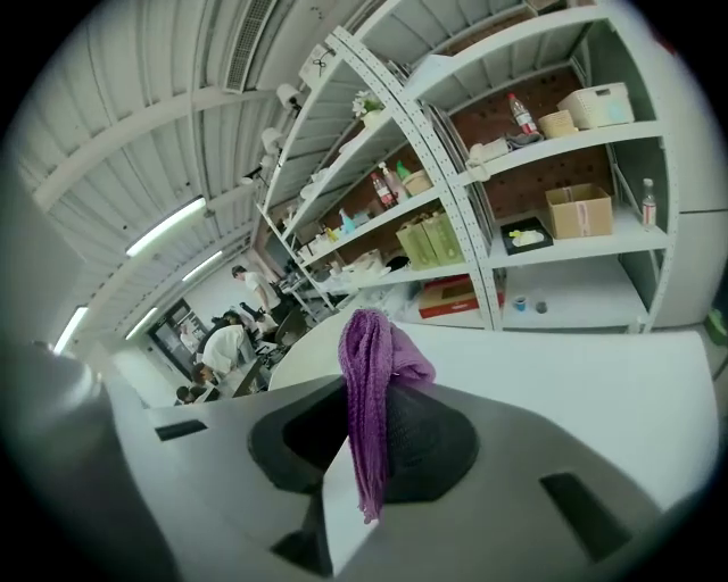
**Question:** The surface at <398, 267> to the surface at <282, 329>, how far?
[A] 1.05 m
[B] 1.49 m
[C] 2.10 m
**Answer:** [B]

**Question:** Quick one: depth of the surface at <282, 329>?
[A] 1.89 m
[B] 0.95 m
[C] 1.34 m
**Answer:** [A]

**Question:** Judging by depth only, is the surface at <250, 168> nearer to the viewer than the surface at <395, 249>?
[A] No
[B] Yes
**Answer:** [A]

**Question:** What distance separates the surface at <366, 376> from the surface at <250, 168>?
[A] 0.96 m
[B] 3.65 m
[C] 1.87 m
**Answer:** [B]

